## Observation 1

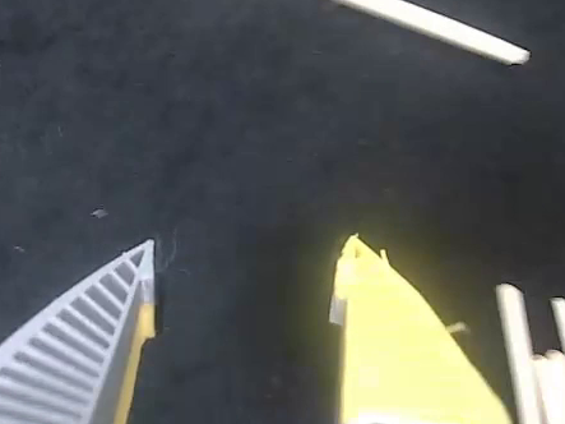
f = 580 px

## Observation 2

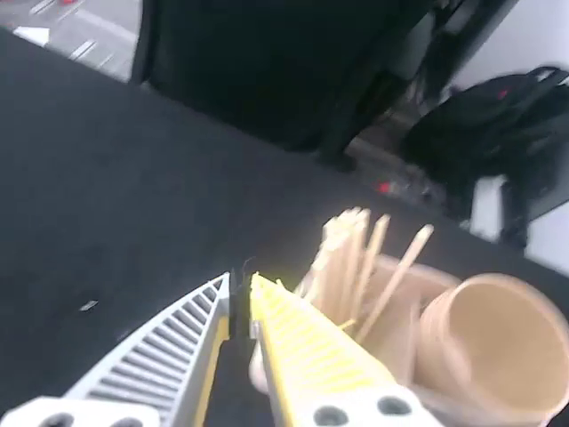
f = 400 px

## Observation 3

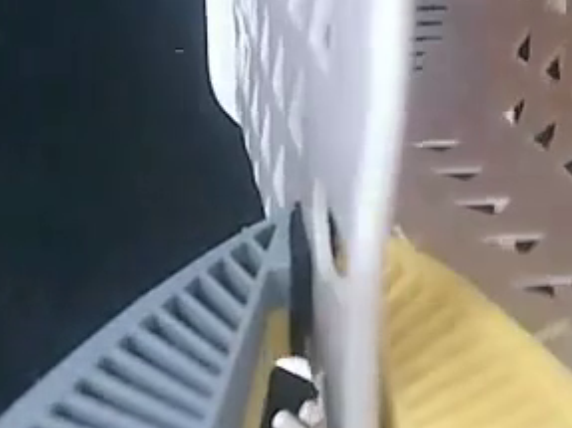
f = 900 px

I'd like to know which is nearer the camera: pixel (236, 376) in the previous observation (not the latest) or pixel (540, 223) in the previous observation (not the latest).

pixel (236, 376) in the previous observation (not the latest)

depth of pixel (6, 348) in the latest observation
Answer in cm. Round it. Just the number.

26

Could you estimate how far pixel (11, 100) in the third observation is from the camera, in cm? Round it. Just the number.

25

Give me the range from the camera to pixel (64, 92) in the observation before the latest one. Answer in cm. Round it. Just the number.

43

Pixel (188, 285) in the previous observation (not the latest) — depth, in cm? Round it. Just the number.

37

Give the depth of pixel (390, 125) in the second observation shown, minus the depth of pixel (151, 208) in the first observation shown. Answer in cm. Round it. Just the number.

133

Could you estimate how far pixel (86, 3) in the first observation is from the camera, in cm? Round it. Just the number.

17

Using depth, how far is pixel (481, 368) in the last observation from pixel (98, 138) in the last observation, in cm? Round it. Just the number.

17

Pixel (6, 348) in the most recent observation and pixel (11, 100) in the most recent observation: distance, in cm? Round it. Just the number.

7

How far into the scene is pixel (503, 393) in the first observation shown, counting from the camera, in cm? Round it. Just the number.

19

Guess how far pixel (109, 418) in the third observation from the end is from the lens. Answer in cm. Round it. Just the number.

9

